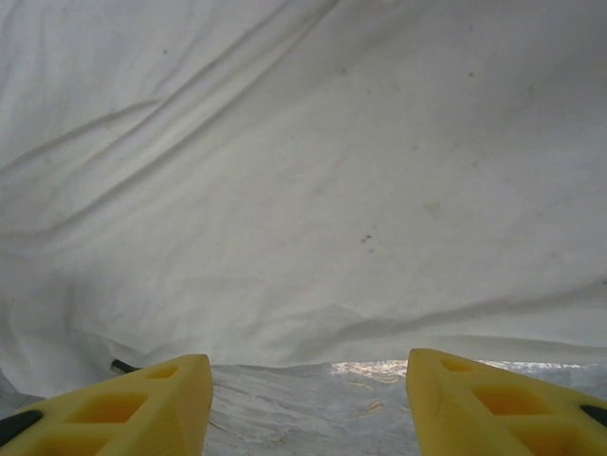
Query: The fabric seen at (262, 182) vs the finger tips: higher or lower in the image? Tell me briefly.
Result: In the image, the fabric seen at (262, 182) appears higher than the finger tips.
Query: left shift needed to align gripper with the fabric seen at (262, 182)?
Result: yes
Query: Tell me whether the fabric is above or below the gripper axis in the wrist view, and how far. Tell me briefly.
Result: 0.4 cm up in the tool frame.
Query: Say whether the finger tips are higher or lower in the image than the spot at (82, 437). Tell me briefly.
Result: In the image, the finger tips appear higher than the spot at (82, 437).
